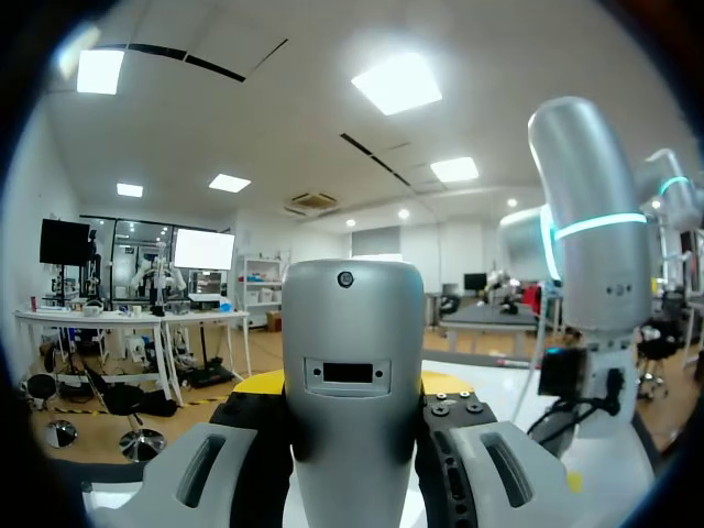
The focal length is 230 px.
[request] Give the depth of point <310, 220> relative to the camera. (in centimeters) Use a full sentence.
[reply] Measured from the camera, point <310, 220> is 539 cm away.
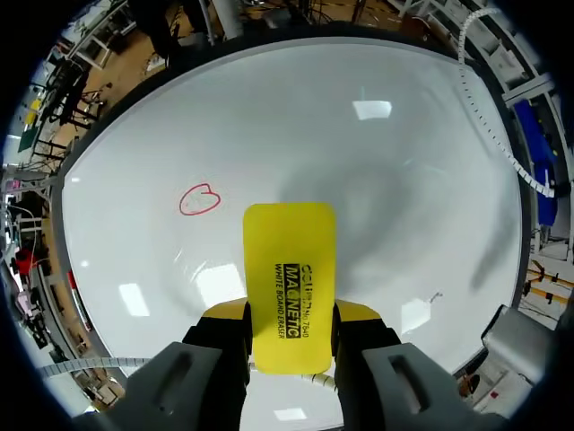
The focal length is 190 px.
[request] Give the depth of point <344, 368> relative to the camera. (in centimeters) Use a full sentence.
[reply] Measured from the camera, point <344, 368> is 5 cm away.
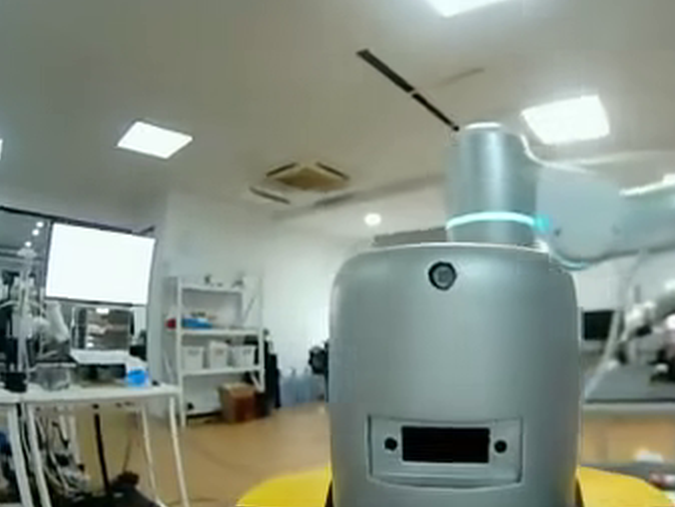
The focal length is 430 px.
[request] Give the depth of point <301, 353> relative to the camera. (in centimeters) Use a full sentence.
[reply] Measured from the camera, point <301, 353> is 559 cm away.
